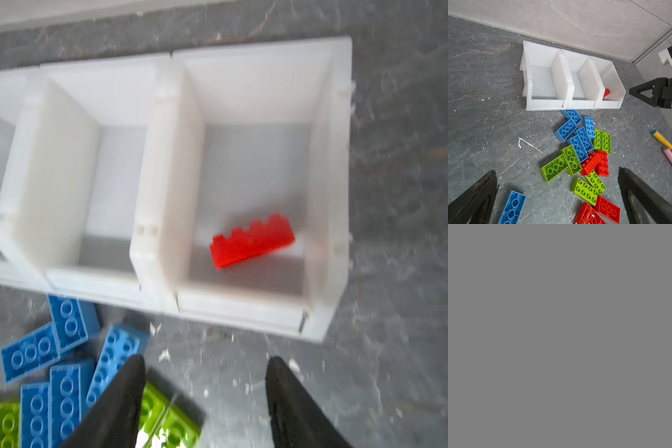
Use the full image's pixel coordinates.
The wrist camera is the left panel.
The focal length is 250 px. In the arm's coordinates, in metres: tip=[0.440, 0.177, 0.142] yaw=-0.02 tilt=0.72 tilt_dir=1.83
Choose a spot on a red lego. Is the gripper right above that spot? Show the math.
Red lego: at (250, 240)
Going straight down, the gripper lands at: (234, 324)
Offset right in the picture ≈ 0.015 m
Offset up in the picture ≈ 0.057 m
Picture right, in the arm's axes = (cos(yaw), sin(yaw)) = (cos(-0.02), sin(-0.02)) = (1.000, -0.020)
Picture up, in the arm's axes = (-sin(yaw), cos(yaw)) = (0.020, 1.000)
Move = offset right · picture right + offset up · picture up = 0.015 · (1.000, -0.020) + 0.057 · (0.020, 1.000) = (0.016, 0.057) m
New position = tip + move = (0.440, 0.177) + (0.016, 0.057) = (0.456, 0.234) m
Length of the move = √(0.016² + 0.057²) = 0.059 m
Lined up (within 0.02 m)? 0.059 ≥ 0.02, so no
